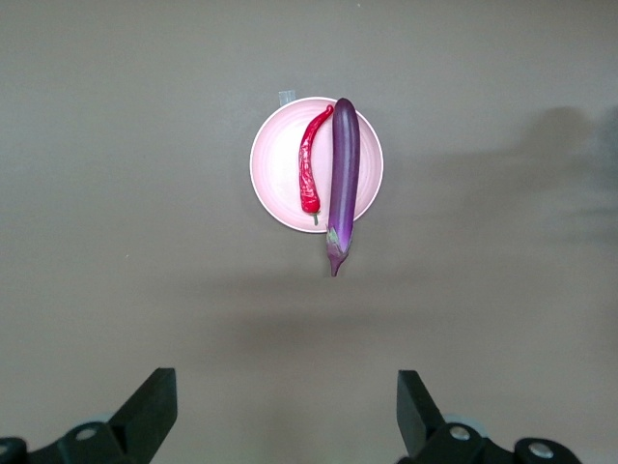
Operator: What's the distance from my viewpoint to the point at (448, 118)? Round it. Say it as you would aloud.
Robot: fifty-seven centimetres
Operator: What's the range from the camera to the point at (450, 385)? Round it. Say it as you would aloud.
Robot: sixty-two centimetres
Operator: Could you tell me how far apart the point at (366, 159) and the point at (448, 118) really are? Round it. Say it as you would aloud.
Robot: fourteen centimetres
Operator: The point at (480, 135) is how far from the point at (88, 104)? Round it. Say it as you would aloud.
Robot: fifty-nine centimetres
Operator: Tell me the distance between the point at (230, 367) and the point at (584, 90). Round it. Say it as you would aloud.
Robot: seventy centimetres
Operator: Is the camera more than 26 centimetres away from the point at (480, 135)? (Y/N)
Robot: Y
